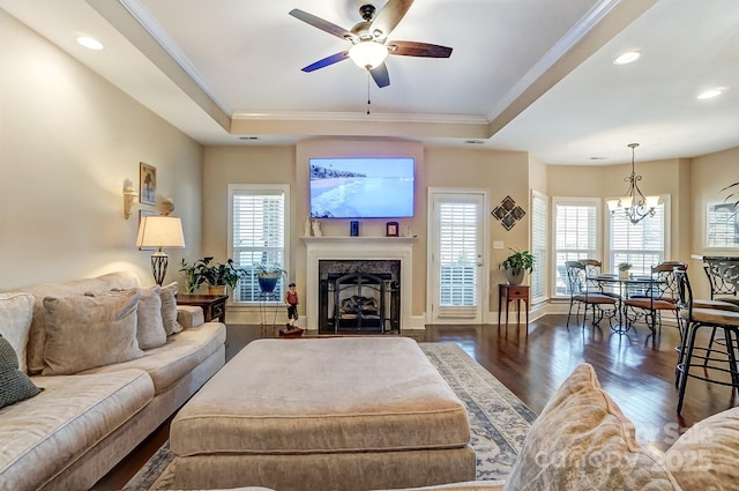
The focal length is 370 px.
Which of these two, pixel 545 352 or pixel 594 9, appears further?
pixel 545 352

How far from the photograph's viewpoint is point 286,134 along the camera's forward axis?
16.4ft

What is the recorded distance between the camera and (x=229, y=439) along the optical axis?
5.26 ft

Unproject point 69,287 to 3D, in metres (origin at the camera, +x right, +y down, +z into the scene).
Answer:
(-2.12, 0.29, 2.60)

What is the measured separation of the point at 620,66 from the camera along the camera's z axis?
3045mm

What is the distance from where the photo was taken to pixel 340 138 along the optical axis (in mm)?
5242

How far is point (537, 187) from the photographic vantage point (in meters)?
6.10

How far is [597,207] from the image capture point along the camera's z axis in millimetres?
6559

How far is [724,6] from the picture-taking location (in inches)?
90.0

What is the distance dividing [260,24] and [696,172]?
268 inches

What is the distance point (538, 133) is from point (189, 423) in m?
4.91

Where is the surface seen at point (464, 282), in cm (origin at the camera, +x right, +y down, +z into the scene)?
(147, 57, 568)

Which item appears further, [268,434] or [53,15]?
[53,15]

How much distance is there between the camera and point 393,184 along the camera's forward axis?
17.3ft

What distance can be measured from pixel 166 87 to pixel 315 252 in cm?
266

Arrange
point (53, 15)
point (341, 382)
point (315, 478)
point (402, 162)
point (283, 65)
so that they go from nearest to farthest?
point (315, 478) < point (341, 382) < point (53, 15) < point (283, 65) < point (402, 162)

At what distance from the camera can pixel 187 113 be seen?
417 centimetres

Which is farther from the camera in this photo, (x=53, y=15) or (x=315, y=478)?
(x=53, y=15)

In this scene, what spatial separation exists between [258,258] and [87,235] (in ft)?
8.61

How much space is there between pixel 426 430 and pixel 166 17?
11.2ft

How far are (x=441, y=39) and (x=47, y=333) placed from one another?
3.57 metres

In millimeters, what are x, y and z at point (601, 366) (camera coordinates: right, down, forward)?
(2355, 1233, 3744)

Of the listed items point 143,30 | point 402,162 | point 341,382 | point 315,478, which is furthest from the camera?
point 402,162
